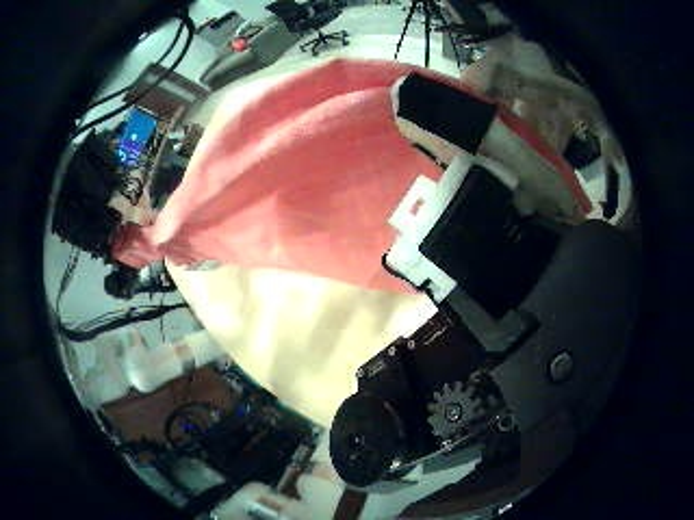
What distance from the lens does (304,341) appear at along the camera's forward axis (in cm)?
25.8

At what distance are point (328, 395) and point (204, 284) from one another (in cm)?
40.2

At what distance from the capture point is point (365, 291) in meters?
0.227

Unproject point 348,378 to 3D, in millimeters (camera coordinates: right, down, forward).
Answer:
(10, 207, 236)

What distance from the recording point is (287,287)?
26.6cm

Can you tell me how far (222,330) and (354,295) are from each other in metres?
0.364

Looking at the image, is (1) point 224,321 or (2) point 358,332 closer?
(2) point 358,332

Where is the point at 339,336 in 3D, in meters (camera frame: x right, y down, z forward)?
(-0.004, 0.127, 0.239)

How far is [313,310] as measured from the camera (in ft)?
0.827

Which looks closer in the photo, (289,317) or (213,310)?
(289,317)

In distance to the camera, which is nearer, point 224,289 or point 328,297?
point 328,297

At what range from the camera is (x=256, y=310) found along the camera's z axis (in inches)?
11.41

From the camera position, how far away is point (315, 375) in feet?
0.834

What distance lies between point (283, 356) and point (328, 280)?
0.612ft

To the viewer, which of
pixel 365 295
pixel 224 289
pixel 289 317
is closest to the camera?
pixel 365 295

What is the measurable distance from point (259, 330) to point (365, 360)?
0.703 feet

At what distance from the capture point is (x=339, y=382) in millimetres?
240

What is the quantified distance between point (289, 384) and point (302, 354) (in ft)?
0.326

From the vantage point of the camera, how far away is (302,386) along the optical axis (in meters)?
0.264

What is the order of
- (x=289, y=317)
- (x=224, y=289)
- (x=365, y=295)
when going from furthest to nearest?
(x=224, y=289) → (x=289, y=317) → (x=365, y=295)

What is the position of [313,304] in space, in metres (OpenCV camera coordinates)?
(-0.046, 0.077, 0.252)

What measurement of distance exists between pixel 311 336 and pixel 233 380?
18.80 inches

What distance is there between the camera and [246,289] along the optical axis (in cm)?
29.8
